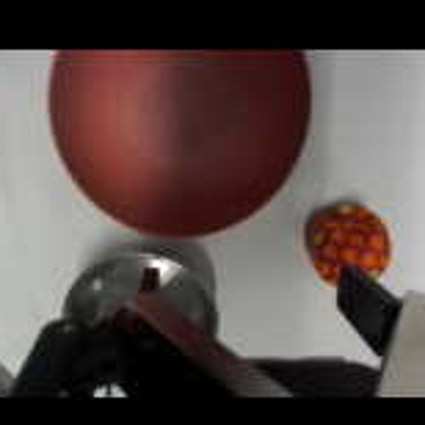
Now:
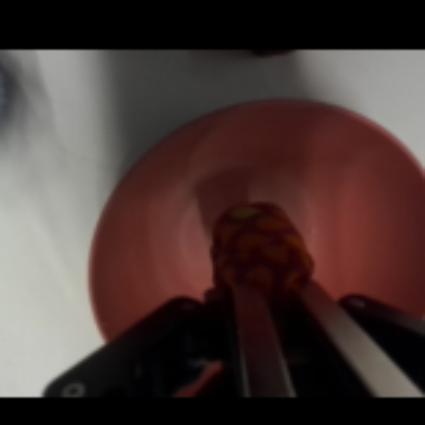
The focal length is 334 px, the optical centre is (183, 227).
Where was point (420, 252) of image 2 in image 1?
[299, 105]
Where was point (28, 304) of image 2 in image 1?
[8, 156]
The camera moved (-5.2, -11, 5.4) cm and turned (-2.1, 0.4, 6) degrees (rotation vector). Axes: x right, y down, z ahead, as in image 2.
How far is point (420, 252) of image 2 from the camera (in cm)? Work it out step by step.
Same point in image 1: (299, 105)
Lens distortion: small
Without the rotation = (299, 105) rotated by (2.1, -0.4, -6) degrees = (284, 80)
Disparity in y = 80 − 252 = -172 px
Pixels from centre = 80 − 227 = -147 px
Depth = (focal length × move down − pixels from centre × move ahead) / disparity = (334 × (-11) − (-147) × 5.4) / (-172) = (-3674 − (-793.8)) / (-172) = -2880.2 / (-172) = 16.7 cm
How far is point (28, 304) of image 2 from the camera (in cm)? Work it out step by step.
Same point in image 1: (8, 156)
Lens distortion: small
Without the rotation = (8, 156) rotated by (2.1, -0.4, -6) degrees = (-4, 162)
Disparity in y = 162 − 304 = -142 px
Pixels from centre = 162 − 227 = -65 px
Depth = (focal length × move down − pixels from centre × move ahead) / disparity = (334 × (-11) − (-65) × 5.4) / (-142) = (-3674 − (-351)) / (-142) = -3323 / (-142) = 23.4 cm
